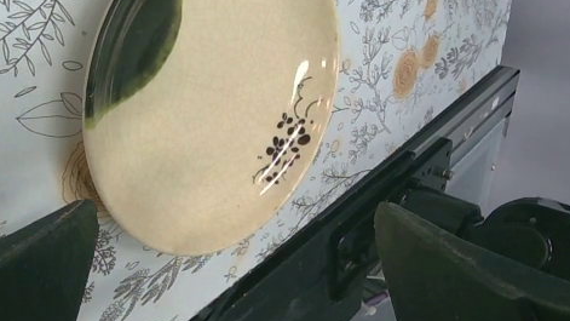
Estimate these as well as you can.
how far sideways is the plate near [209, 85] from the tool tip 13 millimetres to the left or so.
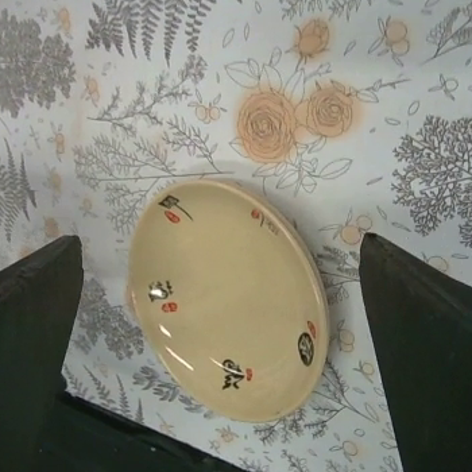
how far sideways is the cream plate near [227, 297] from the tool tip 2 millimetres to the right or so.
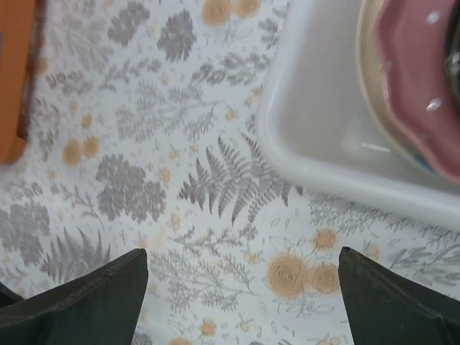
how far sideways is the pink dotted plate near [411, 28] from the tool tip 100 millimetres to the right or so.
